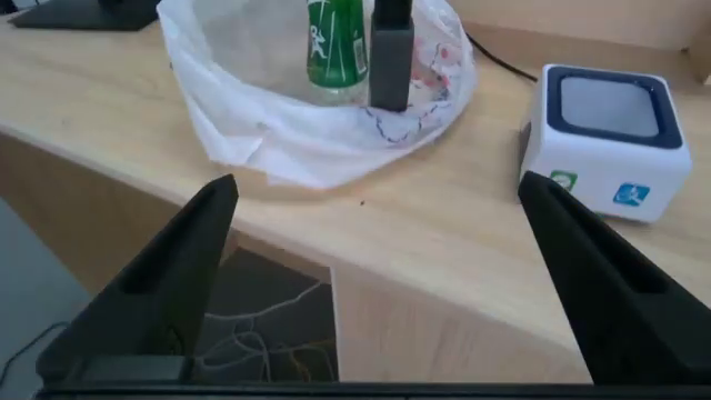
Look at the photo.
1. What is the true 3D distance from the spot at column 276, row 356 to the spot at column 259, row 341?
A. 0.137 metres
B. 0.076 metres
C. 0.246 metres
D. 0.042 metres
B
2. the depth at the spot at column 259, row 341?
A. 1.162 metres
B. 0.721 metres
A
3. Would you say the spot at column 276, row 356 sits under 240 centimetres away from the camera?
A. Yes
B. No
A
